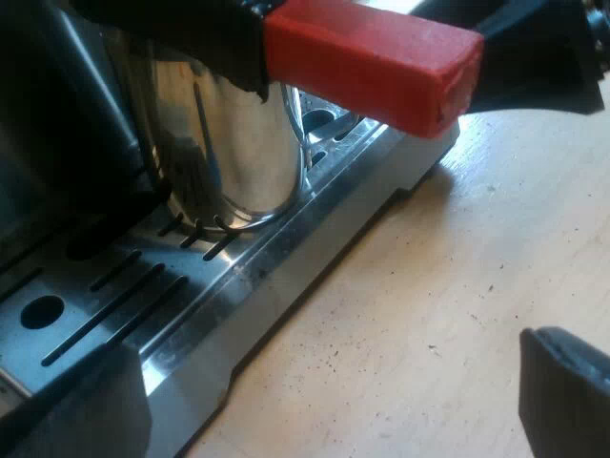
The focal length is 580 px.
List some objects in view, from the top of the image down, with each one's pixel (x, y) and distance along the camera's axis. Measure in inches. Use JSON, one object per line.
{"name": "red rectangular block", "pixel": [415, 75], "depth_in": 4.6}
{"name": "silver espresso machine", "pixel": [160, 217], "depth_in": 11.7}

